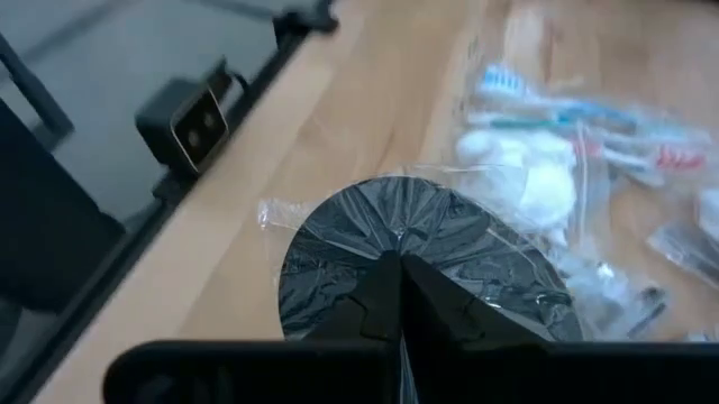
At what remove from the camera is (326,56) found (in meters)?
0.334

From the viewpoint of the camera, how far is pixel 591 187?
0.748 ft

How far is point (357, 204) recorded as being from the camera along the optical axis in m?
0.122

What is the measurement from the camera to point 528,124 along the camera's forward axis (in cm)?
26.8

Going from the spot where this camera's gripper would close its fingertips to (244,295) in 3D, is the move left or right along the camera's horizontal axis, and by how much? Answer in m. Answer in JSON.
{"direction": "left", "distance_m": 0.076}

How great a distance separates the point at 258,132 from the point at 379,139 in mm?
91

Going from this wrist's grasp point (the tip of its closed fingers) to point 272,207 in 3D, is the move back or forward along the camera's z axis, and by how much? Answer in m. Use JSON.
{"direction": "forward", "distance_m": 0.129}

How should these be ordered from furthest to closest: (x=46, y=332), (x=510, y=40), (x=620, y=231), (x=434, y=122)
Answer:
(x=510, y=40), (x=434, y=122), (x=620, y=231), (x=46, y=332)

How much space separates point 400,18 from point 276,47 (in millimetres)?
133

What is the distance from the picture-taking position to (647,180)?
0.257 metres

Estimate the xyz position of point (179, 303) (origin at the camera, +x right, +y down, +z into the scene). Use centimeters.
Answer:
(-10.1, 5.5, 20.0)

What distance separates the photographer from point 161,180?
0.802ft

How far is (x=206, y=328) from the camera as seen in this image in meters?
0.193

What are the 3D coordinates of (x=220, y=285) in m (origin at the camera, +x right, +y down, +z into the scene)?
(-0.080, 0.047, 0.207)

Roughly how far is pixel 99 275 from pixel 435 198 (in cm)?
19.8

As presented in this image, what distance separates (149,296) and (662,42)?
19.93 inches

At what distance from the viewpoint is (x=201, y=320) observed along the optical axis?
19.5 cm

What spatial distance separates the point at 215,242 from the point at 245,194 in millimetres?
39

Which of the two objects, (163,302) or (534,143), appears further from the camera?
(534,143)

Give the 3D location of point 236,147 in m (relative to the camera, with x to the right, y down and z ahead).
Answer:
(-0.092, -0.041, 0.267)

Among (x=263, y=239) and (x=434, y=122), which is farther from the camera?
(x=434, y=122)

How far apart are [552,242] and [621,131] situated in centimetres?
12.2

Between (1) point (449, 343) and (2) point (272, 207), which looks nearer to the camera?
(1) point (449, 343)

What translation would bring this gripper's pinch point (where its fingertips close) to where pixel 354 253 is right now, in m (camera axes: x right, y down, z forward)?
(-0.013, -0.003, 0.006)

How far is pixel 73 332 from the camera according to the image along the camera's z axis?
0.617 ft

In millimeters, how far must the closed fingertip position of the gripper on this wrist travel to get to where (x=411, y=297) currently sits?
24

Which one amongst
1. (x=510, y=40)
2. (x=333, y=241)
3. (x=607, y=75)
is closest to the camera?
(x=333, y=241)
